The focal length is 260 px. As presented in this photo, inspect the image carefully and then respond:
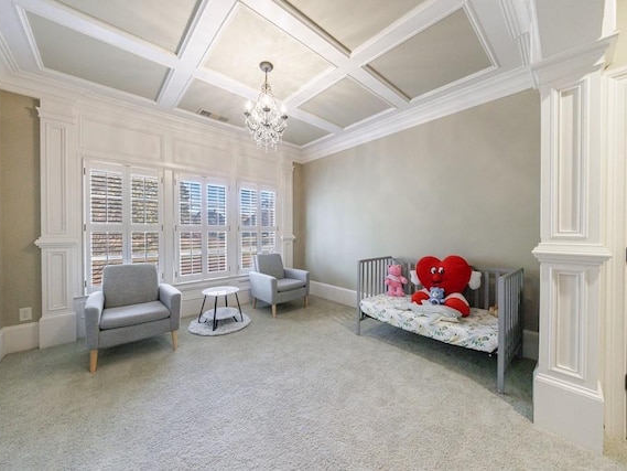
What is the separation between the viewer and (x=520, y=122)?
268 centimetres

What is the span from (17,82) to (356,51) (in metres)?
3.45

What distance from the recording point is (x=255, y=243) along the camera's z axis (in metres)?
4.60

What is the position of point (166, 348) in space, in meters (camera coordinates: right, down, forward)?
(-1.57, 1.20, 2.74)

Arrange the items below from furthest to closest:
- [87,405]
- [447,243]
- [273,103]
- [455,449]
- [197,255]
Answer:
1. [197,255]
2. [447,243]
3. [273,103]
4. [87,405]
5. [455,449]

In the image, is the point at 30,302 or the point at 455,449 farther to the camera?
the point at 30,302

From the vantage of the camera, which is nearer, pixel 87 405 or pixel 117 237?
pixel 87 405

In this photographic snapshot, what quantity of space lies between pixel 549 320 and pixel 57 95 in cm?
492

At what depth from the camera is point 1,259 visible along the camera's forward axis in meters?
2.59

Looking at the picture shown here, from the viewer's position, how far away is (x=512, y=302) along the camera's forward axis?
2.28m

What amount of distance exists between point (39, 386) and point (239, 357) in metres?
1.56

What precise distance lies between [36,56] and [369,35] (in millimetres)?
3034

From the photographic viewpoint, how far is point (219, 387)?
208 centimetres

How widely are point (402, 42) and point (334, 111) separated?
54.9 inches

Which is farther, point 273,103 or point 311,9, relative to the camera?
point 273,103

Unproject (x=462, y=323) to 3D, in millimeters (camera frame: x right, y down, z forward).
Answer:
(1395, 827, 2456)

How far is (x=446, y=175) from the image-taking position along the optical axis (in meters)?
3.22

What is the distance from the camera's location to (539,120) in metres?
2.57

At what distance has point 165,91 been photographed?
2.98 m

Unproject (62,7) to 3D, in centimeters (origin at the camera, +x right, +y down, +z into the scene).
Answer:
(-183, -166, 185)

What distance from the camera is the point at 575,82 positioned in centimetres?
155

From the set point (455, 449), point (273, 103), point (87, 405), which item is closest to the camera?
point (455, 449)

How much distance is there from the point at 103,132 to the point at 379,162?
3.68 metres
